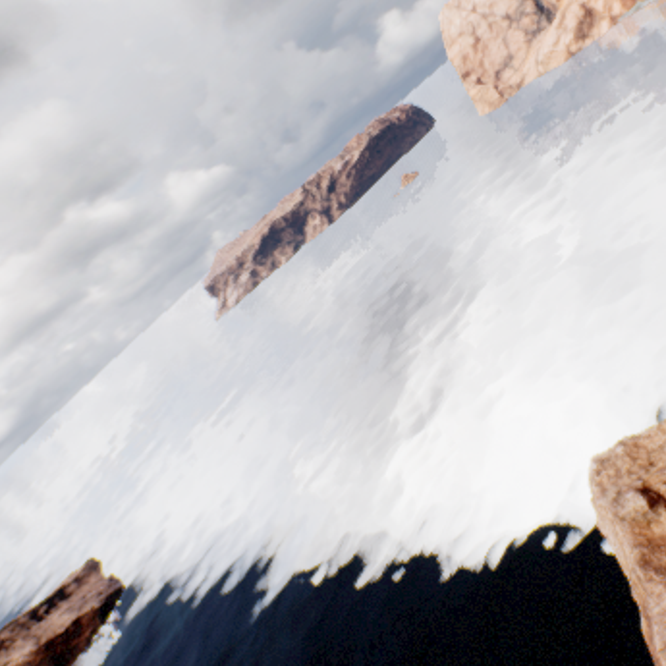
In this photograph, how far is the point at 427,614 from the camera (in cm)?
4018

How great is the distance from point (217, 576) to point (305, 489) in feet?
38.0

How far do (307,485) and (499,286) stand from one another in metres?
28.5

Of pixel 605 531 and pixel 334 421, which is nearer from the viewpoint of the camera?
pixel 605 531

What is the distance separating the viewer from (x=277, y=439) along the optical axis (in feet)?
277

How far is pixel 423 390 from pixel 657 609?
3639 cm

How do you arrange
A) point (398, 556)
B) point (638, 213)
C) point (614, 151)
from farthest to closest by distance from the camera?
point (614, 151) → point (638, 213) → point (398, 556)

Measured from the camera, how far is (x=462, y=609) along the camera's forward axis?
38.1 metres

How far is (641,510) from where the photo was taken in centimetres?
2974

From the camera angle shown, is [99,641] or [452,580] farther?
[99,641]

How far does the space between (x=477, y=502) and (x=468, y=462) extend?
456 cm

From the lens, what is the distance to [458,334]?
214ft

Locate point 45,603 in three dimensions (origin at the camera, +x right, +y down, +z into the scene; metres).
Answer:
(-35.45, 33.25, 93.77)

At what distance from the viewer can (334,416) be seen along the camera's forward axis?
75.2 m

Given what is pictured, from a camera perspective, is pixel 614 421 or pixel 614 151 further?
pixel 614 151

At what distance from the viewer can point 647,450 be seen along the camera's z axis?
32.9 metres

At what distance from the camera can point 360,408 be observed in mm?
71133

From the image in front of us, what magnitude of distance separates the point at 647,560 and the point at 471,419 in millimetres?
23878

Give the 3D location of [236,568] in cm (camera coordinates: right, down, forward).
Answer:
(-833, 2162, 6586)

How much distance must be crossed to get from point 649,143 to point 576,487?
1760 inches

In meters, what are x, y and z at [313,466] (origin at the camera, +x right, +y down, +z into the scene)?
(-1.33, 13.34, 69.40)

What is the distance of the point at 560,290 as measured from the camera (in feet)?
180

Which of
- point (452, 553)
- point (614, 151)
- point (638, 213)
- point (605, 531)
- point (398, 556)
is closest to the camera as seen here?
point (605, 531)
